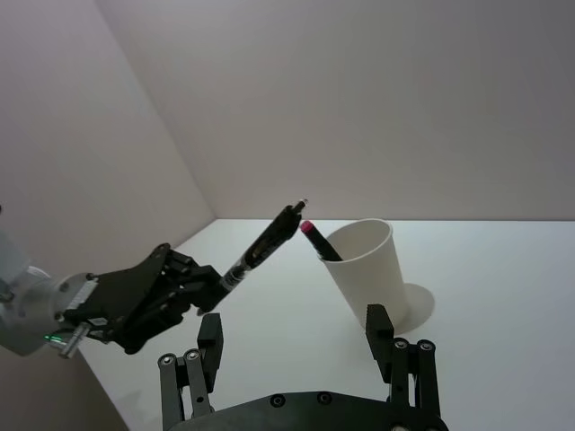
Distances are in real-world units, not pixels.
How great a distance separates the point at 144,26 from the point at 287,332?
29.50 inches

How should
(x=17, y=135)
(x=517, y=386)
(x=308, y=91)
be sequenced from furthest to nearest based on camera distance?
(x=17, y=135) > (x=308, y=91) > (x=517, y=386)

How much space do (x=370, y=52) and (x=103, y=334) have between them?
0.47m

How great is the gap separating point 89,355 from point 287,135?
58.6cm

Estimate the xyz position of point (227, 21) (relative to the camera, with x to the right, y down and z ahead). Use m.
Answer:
(-0.104, -0.353, 0.639)

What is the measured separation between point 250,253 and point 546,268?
0.37 meters

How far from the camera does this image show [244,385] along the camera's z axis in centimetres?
44.5

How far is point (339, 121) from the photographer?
604 millimetres

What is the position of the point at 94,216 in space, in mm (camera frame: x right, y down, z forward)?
(-476, 2, 881)

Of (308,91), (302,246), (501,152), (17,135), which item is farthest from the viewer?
(17,135)

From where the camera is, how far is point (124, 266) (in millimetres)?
934

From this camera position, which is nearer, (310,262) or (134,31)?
(310,262)

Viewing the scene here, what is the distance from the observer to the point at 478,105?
441mm

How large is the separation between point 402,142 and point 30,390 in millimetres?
929

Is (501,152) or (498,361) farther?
(501,152)

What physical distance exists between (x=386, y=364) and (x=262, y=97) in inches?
24.54

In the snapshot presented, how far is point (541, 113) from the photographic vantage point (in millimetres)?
401

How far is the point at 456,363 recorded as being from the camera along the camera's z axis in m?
0.35

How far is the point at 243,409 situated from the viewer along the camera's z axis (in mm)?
102

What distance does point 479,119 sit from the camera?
1.478 feet

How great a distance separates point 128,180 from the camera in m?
0.93

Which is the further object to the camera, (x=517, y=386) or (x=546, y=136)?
(x=546, y=136)

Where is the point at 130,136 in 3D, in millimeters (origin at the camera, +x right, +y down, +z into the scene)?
(-407, -209, 929)
